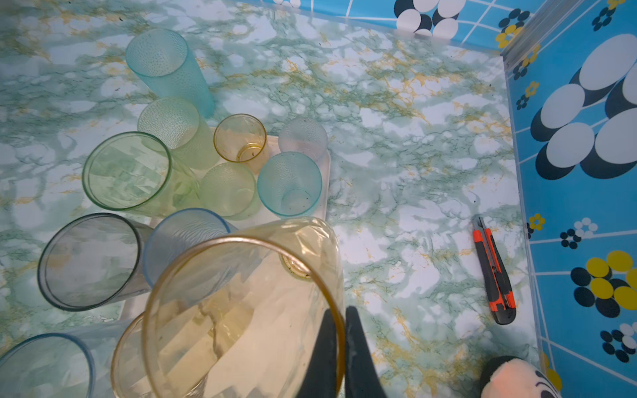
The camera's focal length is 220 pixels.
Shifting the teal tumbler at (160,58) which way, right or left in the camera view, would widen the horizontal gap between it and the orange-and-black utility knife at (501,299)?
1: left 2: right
1
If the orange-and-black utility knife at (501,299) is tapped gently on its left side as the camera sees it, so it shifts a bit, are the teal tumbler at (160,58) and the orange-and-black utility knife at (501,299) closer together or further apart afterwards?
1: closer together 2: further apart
2
